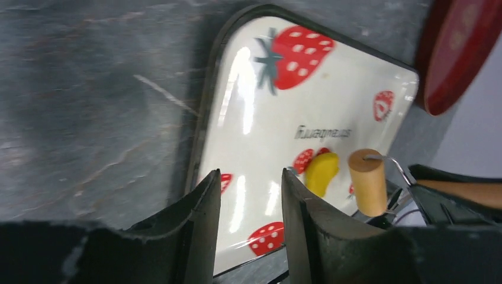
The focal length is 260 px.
**Question:** How wide do my fingers need to spread to hold the tan wooden roller at 366,170?
**Answer:** About 3.8 cm.

**Question:** How far from the tan wooden roller at 366,170 is the yellow dough at 321,171?
**Answer:** About 5.2 cm.

